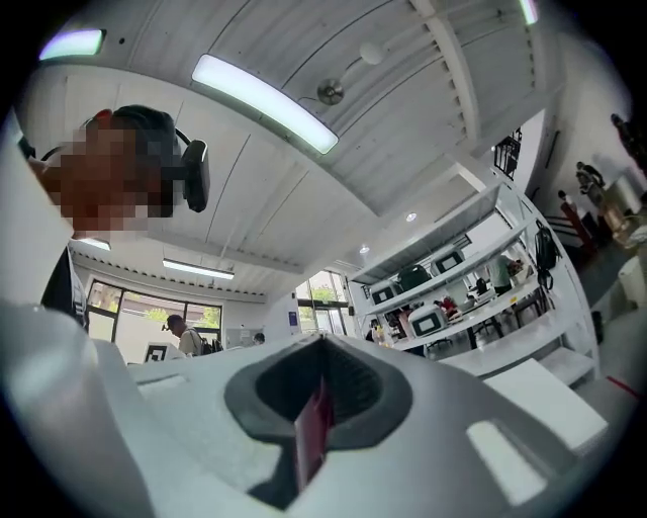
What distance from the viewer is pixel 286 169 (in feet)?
5.467

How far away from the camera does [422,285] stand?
1222mm

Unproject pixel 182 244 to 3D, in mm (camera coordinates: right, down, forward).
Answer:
(-2309, -235, 1986)

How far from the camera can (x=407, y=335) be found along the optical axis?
5.039 feet

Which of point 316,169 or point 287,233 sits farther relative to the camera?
point 287,233

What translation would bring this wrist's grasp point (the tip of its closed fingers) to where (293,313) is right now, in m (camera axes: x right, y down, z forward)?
(-1.048, 1.893, 5.137)

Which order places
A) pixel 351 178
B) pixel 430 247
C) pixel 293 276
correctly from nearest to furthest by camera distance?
1. pixel 430 247
2. pixel 351 178
3. pixel 293 276

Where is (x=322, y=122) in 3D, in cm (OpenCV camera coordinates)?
(-0.2, -109.1, 99.4)

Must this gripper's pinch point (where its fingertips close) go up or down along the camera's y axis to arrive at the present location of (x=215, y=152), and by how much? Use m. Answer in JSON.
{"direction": "up", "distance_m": 1.216}

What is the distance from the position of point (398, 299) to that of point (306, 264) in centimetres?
249.1

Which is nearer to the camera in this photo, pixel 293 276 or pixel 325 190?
pixel 325 190

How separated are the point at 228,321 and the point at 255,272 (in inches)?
66.35

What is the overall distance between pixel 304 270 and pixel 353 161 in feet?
8.288

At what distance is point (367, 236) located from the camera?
2.566m

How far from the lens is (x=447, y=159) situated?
166.8 cm

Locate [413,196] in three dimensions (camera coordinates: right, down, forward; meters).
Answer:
(1.360, -0.928, 2.011)

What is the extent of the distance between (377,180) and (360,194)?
12.97 inches

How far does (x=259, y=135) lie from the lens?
3.615 feet

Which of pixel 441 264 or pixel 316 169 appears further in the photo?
pixel 316 169

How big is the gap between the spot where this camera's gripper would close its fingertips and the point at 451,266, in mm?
1630

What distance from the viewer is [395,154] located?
170.0 centimetres

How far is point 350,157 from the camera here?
1675 mm

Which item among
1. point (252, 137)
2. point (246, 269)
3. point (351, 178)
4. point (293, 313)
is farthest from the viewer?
point (293, 313)

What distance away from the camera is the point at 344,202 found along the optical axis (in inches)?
89.68

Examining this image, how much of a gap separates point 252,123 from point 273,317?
482.0 centimetres

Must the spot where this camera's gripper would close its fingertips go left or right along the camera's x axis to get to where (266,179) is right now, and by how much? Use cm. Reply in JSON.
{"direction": "left", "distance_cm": 69.9}

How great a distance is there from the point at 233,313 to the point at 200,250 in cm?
238.4
